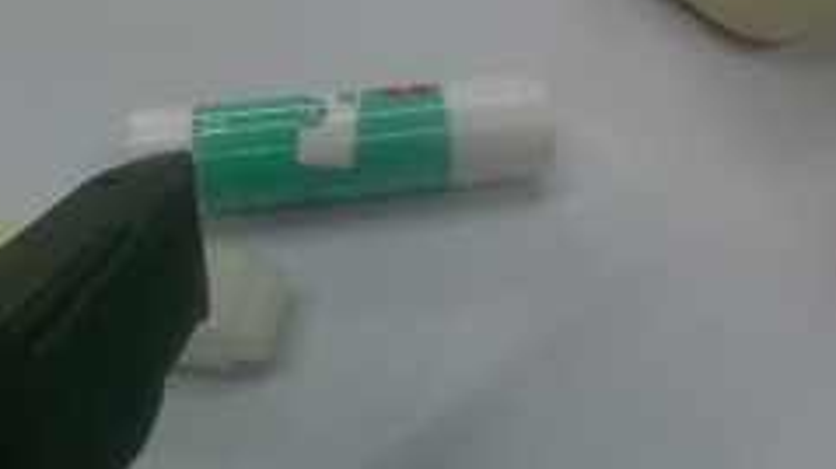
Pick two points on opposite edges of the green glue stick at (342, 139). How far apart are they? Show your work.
Actual span ≈ 2.4 cm
Edges: (338, 94), (348, 198)
Span in pixels = √((348 − 338)² + (198 − 94)²) = 104 px
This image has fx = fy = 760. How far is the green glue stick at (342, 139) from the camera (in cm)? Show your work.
Distance from the camera = focal length × actual span ÷ span in pixels = 760 × 2.4 ÷ 104 = 17.5 cm
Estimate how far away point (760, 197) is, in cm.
19.9
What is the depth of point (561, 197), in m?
0.195
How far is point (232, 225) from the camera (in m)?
0.181
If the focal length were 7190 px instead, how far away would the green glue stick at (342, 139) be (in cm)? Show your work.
Distance from the camera = focal length × actual span ÷ span in pixels = 7190 × 2.4 ÷ 104 = 165.9 cm
